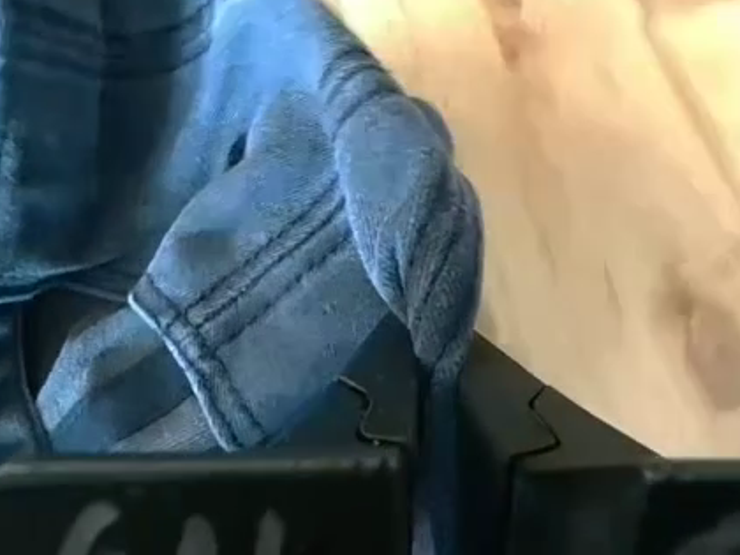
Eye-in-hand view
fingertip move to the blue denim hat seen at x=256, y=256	left by 3.8cm, up by 1.0cm, forward by 2.1cm
